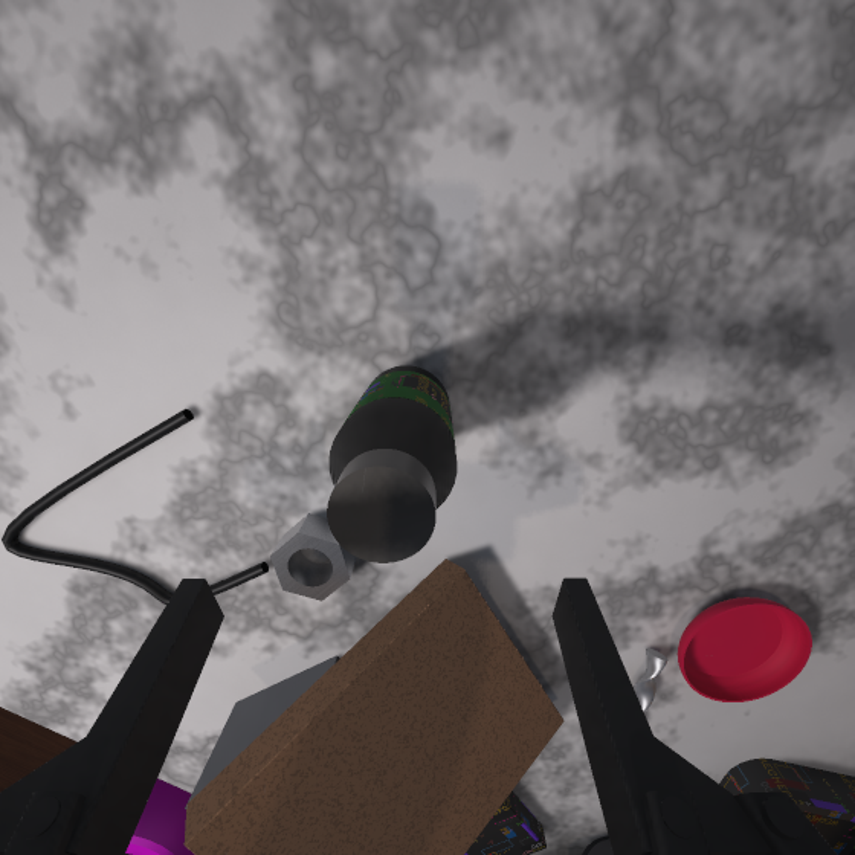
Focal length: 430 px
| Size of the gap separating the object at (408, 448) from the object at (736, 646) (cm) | 18 |
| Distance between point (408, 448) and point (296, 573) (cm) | 15 |
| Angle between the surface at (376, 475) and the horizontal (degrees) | 1 |
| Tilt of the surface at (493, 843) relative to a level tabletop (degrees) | 0 |
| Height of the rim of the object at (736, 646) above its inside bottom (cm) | 1 |
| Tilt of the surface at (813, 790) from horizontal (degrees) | 90 |
